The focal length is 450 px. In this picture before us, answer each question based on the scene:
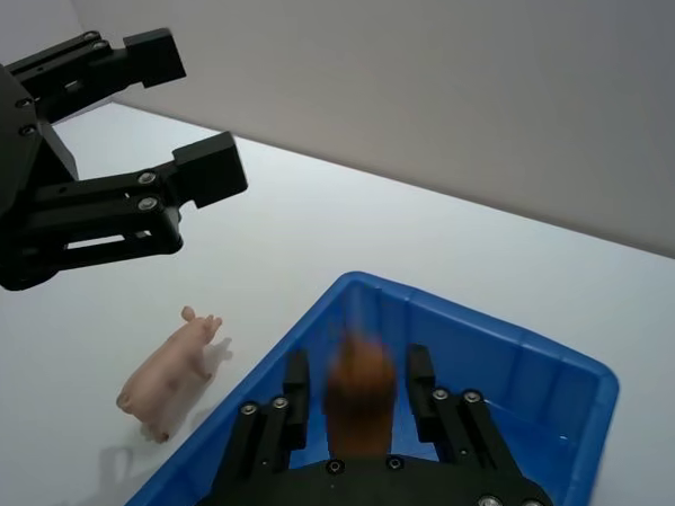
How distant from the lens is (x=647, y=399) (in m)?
0.298

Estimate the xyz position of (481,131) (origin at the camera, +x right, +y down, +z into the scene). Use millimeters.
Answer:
(148, -125, 451)

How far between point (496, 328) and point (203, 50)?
0.565 metres

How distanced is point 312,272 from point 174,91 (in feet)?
1.536

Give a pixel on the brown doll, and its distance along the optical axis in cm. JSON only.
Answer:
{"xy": [360, 390], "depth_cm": 15.2}

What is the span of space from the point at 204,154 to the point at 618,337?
341 millimetres

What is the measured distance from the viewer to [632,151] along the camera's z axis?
1.231 ft

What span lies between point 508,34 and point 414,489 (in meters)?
0.396

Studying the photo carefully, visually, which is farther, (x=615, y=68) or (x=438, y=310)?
(x=615, y=68)

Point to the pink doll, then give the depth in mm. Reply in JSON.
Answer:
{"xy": [166, 373], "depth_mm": 301}

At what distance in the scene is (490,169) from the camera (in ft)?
1.537

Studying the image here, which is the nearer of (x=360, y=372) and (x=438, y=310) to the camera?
(x=360, y=372)

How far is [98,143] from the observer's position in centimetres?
69.7

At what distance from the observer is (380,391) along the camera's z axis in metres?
0.153

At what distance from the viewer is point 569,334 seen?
1.134 ft

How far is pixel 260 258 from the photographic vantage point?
0.454m

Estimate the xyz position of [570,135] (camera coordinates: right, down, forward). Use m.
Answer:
(0.213, -0.107, 0.399)

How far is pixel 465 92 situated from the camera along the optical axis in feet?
1.437

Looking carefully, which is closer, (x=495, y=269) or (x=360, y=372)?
(x=360, y=372)
